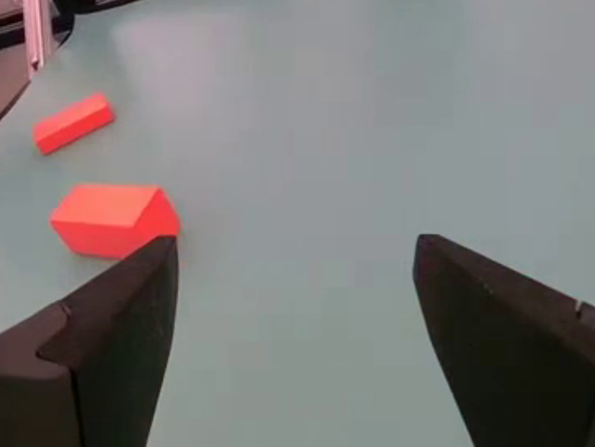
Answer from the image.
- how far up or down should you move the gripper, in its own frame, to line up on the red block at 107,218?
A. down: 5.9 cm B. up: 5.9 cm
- A.
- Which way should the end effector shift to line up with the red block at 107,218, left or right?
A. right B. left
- B.
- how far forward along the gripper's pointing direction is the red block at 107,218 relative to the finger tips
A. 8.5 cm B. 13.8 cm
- B.
